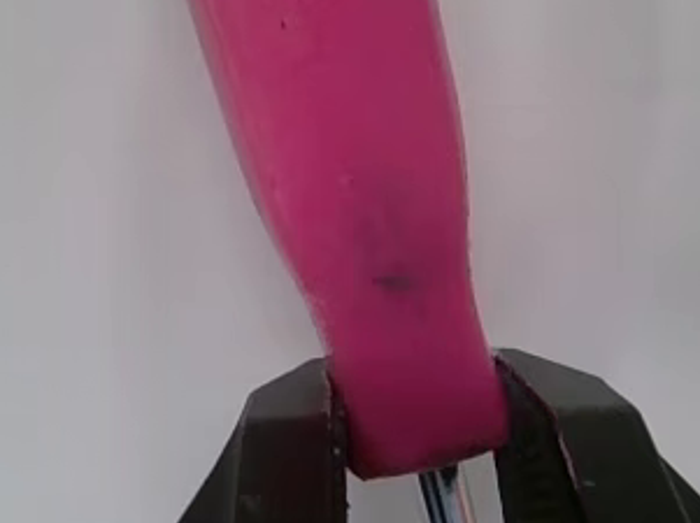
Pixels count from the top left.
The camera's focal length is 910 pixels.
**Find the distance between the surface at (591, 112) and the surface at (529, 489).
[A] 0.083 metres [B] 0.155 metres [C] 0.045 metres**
C

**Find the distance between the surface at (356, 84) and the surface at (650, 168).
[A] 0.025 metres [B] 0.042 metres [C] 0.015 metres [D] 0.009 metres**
B

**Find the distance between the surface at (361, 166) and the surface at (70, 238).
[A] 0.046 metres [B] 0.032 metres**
A

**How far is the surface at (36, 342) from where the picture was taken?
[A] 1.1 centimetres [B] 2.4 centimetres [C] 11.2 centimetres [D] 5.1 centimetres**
C

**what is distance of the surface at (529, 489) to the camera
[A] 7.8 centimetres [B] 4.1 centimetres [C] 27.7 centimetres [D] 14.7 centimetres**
A

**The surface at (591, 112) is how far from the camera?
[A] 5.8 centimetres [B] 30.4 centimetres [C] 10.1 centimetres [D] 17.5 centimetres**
C

